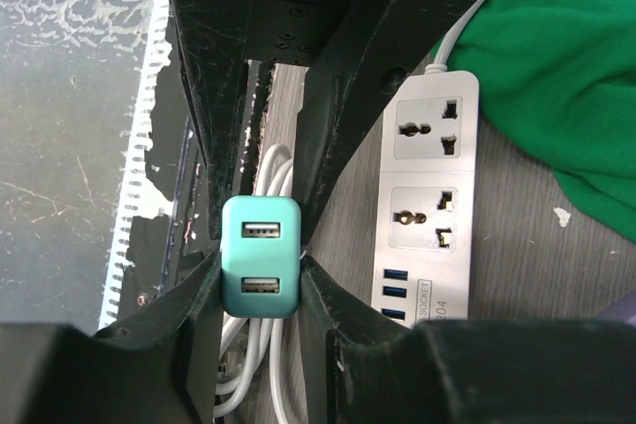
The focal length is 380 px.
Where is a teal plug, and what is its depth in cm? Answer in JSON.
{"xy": [260, 242], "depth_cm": 12.3}
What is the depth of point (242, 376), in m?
0.25
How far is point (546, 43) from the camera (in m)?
0.19
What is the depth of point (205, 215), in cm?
30.7
